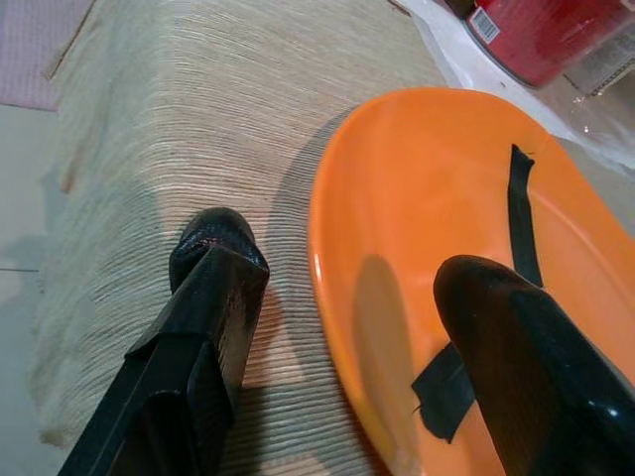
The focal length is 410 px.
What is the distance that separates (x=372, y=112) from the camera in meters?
0.161

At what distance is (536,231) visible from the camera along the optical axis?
203 millimetres

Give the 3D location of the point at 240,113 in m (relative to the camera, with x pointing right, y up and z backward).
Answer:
(-0.028, 0.044, -0.141)

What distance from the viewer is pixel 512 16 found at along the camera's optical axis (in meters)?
0.325

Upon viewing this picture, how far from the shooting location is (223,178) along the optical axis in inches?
4.81

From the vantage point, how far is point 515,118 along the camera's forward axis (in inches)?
9.02

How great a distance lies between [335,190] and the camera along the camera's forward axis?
0.127 metres

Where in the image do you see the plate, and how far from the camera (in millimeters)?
[438, 198], 172 millimeters

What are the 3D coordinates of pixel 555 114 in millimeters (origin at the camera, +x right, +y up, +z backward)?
(213, 114, -362)

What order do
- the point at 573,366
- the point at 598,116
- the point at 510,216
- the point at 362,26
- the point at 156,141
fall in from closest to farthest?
the point at 573,366, the point at 156,141, the point at 510,216, the point at 362,26, the point at 598,116

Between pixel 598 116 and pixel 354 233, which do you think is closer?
pixel 354 233

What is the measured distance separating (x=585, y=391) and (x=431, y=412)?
0.195 feet

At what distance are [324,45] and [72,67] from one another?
17.6 cm

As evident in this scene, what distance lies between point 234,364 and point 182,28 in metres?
0.132

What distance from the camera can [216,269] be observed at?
8.4 centimetres

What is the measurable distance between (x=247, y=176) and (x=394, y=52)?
16.1 cm

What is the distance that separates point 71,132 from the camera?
0.223m

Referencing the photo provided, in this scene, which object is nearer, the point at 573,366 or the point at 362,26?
the point at 573,366
